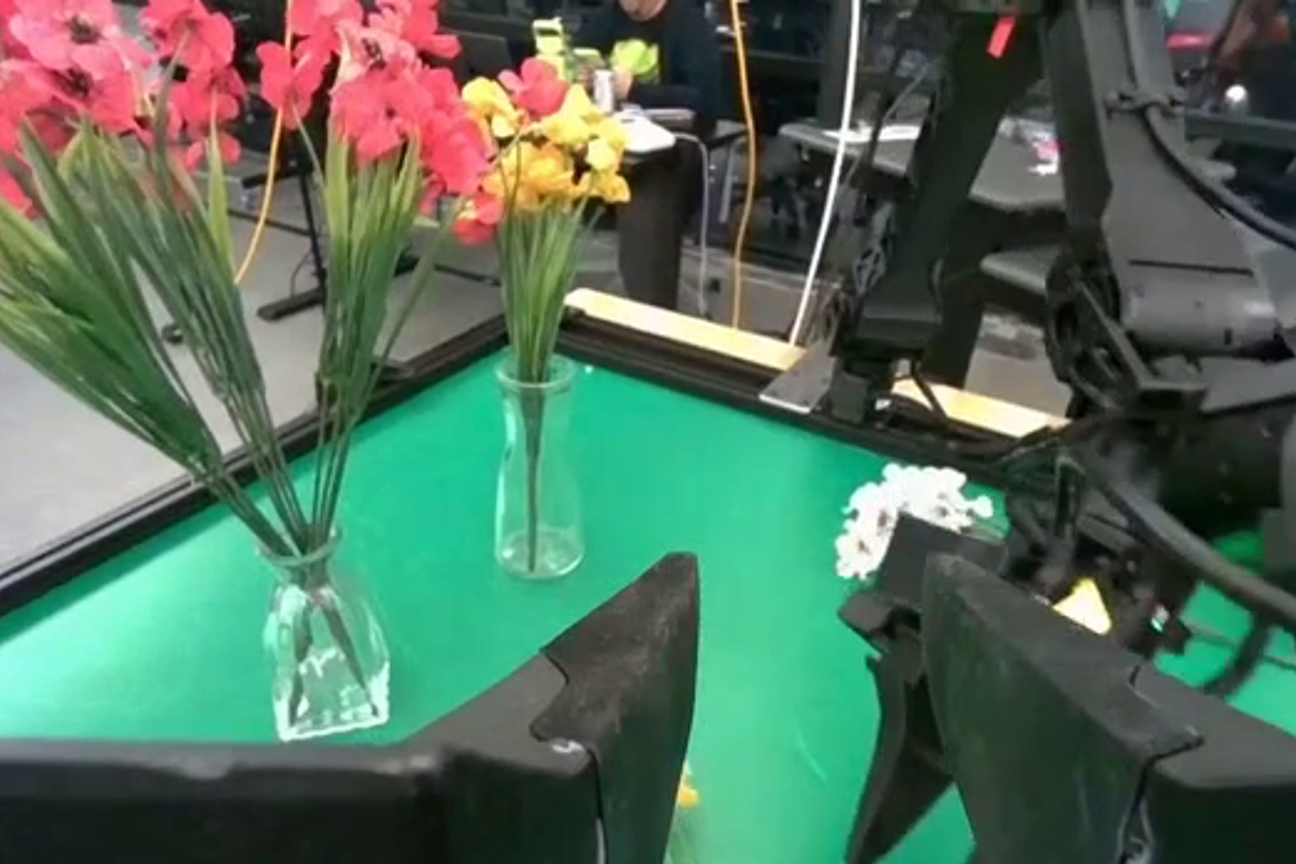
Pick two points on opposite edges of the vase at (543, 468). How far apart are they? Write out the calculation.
Physical size: about 4.5 cm
Endpoints: (501, 470), (572, 467)
Size in pixels = sqrt((572 - 501)^2 + (470 - 467)^2) = 71 px
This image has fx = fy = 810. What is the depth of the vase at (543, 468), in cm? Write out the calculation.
Distance = focal length * physical size / size in pixels = 810 * 4.5 / 71 = 51.3 cm
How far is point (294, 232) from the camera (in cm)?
339.7
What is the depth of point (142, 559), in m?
0.518
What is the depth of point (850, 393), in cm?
72.0
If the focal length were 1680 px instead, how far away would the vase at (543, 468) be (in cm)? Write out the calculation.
Distance = focal length * physical size / size in pixels = 1680 * 4.5 / 71 = 106.5 cm
